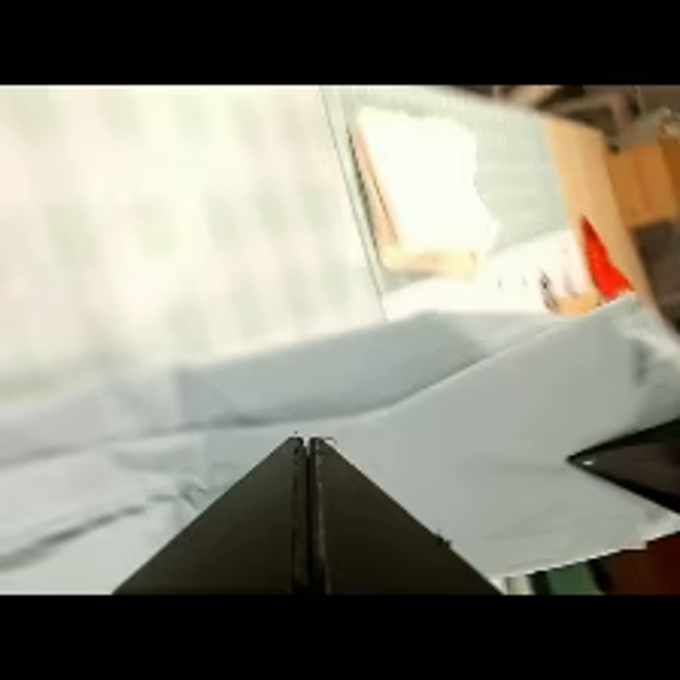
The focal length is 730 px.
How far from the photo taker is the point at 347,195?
76.3 centimetres

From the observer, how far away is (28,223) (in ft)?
1.390

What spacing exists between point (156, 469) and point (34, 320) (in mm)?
125

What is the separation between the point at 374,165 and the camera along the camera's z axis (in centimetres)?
83.0

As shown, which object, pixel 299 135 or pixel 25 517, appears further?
pixel 299 135

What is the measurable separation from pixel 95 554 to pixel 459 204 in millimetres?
760

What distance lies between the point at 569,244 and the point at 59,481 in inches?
51.26

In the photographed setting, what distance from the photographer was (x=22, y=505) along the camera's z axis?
1.305 ft

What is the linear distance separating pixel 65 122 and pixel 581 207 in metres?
1.426

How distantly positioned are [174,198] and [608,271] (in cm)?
131.2

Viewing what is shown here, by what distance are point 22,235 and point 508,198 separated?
0.964 meters

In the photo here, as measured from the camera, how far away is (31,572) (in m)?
0.397

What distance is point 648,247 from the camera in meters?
2.108

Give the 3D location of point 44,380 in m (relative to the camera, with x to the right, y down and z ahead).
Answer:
(-0.157, 0.017, 0.419)

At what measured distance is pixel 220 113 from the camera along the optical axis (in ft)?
1.962

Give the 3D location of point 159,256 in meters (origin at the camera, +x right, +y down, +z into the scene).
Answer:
(-0.110, -0.067, 0.511)

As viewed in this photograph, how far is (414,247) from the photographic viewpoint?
876 millimetres

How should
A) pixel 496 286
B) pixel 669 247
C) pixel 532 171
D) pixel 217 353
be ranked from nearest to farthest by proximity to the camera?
pixel 217 353 < pixel 496 286 < pixel 532 171 < pixel 669 247

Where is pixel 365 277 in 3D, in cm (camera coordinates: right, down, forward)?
(5.1, -7.7, 75.7)

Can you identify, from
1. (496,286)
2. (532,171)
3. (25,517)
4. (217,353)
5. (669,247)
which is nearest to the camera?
(25,517)

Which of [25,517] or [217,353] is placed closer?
[25,517]

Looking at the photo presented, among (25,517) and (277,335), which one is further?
(277,335)

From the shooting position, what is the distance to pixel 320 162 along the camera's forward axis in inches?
28.50
